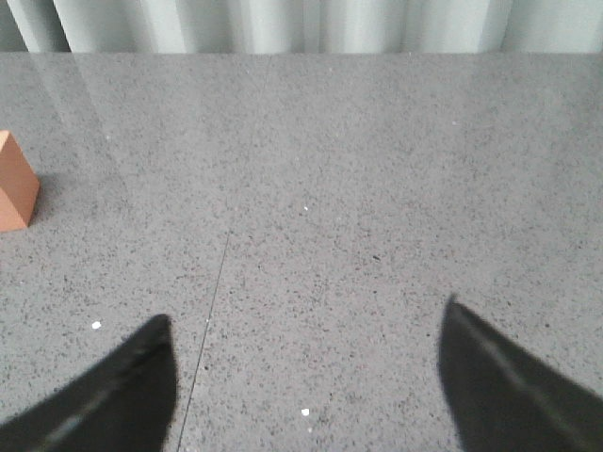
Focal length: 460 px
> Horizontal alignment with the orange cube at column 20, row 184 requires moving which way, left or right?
Left.
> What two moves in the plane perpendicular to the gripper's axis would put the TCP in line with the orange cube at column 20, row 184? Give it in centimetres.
Left: 24.5 cm / down: 4.5 cm.
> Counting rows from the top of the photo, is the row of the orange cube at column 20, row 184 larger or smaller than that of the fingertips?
Smaller.
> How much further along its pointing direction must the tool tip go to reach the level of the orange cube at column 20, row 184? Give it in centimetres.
28.7 cm.
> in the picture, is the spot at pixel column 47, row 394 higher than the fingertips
No.
